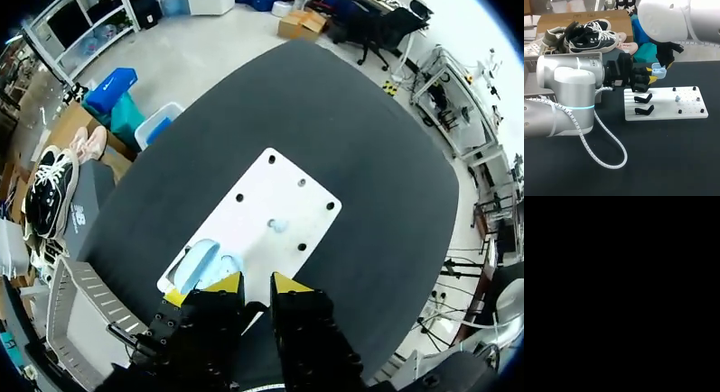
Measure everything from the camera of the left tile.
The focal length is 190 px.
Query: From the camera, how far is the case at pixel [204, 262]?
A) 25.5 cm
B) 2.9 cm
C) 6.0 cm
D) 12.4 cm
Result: D)
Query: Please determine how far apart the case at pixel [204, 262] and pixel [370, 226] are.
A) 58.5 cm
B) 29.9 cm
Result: B)
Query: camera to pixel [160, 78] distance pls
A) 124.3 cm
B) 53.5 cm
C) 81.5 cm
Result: A)
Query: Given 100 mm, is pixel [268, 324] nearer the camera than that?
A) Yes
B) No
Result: B)
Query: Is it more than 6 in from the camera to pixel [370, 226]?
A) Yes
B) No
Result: A)
